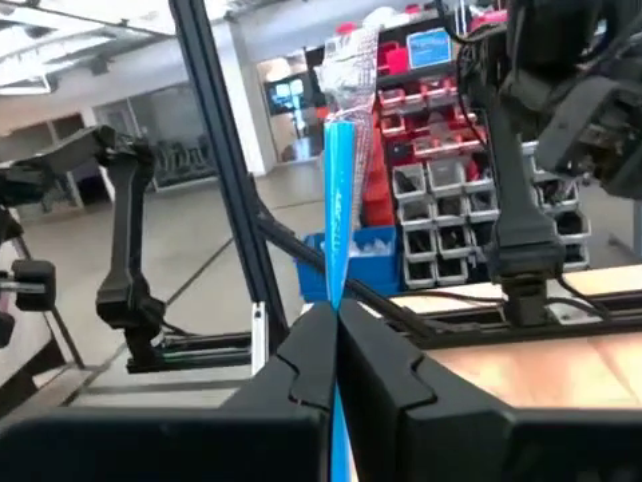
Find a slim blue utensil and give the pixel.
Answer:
[337, 201]

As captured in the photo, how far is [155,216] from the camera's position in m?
5.037

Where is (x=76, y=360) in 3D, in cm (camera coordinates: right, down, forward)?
(-146.4, 71.7, 248.0)

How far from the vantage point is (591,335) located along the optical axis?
59.1cm

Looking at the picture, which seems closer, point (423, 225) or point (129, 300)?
point (129, 300)

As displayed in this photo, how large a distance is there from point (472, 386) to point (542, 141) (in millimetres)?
253

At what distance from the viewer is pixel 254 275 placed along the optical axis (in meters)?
0.624

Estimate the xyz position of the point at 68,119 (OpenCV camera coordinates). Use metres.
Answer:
(-2.873, -1.381, 4.721)

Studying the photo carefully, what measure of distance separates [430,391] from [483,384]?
537 millimetres

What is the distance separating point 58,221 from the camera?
4665 millimetres

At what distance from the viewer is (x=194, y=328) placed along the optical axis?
260.3 cm

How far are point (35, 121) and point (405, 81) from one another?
4502 mm

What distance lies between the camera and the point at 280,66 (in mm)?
4814

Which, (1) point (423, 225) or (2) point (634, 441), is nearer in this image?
(2) point (634, 441)

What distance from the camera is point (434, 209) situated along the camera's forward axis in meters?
2.154

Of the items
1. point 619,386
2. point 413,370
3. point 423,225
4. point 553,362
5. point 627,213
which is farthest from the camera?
point 627,213

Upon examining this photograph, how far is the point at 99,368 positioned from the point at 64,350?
0.948 ft

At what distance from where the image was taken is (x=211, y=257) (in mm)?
3821
